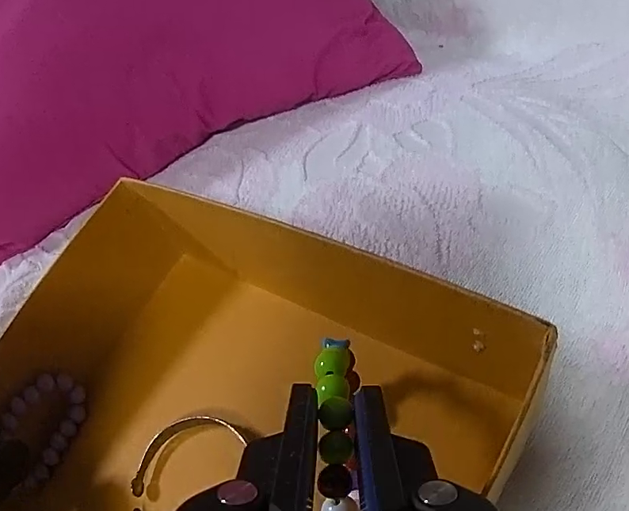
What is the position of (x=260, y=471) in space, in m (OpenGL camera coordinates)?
(-0.011, -0.042, -0.089)

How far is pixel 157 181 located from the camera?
1.121ft

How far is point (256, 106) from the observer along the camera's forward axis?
335mm

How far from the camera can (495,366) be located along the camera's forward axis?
14.8cm

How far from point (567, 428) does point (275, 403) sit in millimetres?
115

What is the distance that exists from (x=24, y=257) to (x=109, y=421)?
7.49 inches

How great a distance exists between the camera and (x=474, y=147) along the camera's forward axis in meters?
0.269

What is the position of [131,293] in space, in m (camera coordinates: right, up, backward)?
(-0.095, -0.019, -0.241)

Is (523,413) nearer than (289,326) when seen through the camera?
Yes

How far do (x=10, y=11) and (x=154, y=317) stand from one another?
249 millimetres

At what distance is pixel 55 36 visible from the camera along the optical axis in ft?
0.904

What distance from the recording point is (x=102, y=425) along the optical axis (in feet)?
0.688

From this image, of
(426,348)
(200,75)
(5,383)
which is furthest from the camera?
(200,75)

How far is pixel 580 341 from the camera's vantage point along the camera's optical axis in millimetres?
175

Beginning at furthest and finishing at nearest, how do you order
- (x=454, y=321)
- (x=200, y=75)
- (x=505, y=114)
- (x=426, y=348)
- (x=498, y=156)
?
(x=200, y=75), (x=505, y=114), (x=498, y=156), (x=426, y=348), (x=454, y=321)

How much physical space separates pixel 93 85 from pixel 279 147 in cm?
13.6

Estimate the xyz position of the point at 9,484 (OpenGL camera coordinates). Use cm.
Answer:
(-13.3, -9.7, -16.4)

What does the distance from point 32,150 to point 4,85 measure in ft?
0.170

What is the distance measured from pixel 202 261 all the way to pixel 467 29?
0.319 m

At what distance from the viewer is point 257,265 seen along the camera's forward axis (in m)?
0.208

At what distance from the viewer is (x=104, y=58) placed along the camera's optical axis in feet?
0.945

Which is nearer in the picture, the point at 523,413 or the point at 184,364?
the point at 523,413

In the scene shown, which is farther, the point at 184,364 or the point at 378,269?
the point at 184,364
